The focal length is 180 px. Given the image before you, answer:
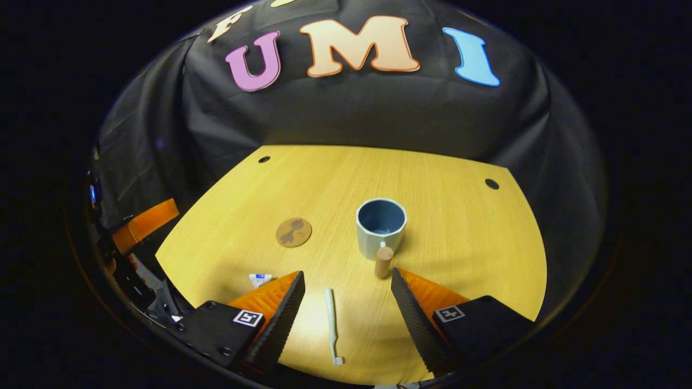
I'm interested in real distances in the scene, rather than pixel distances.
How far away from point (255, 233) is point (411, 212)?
376mm

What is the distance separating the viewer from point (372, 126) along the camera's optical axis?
568 mm

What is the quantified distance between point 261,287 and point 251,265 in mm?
251

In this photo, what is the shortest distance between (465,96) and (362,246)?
23.35 inches

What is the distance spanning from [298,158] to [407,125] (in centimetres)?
42.9

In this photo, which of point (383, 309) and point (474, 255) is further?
point (474, 255)

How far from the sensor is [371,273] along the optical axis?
285mm

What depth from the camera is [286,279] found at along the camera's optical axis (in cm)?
12.0

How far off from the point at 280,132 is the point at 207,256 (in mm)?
623

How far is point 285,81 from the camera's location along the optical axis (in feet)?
1.57

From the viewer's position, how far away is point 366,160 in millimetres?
597

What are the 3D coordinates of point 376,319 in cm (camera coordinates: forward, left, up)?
(21.5, -4.8, -22.1)

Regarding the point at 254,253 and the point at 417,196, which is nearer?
the point at 254,253

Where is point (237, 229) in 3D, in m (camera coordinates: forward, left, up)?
(0.369, 0.277, -0.087)

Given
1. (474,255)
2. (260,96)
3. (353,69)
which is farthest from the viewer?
(260,96)

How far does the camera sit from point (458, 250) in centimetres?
29.7

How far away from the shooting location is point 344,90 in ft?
1.58

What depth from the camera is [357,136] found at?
2.025 ft

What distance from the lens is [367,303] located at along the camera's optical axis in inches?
9.39

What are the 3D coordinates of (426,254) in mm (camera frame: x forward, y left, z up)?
(304, -160, -125)

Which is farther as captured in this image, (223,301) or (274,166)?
(274,166)

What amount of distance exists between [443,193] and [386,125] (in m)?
0.33

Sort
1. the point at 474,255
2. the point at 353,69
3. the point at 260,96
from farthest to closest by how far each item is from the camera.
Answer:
the point at 260,96 > the point at 353,69 > the point at 474,255
